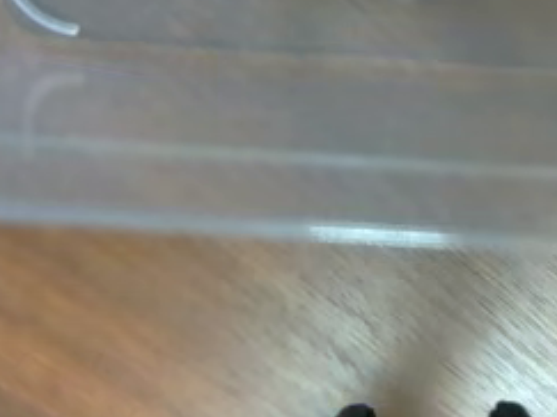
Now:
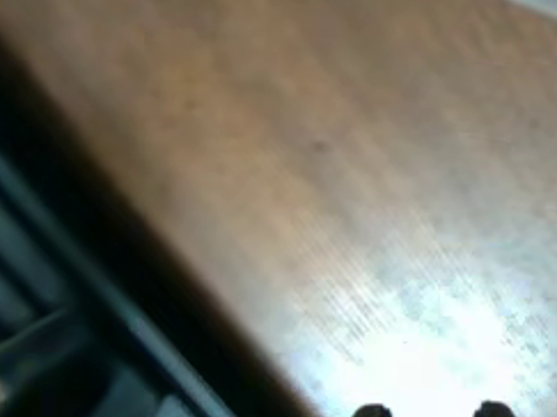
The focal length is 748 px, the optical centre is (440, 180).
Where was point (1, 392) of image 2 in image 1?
out of view
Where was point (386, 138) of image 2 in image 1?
out of view
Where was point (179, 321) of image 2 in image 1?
out of view
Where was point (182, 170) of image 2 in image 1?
out of view
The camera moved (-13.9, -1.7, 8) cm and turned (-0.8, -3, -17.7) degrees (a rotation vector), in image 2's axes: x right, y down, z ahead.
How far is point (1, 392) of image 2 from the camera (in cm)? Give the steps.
Match in image 1: out of view, so can't triangulate
Depth by eye ≈ 23.9 cm
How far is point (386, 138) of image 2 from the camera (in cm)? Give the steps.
Match in image 1: out of view, so can't triangulate
Depth by eye ≈ 21.6 cm
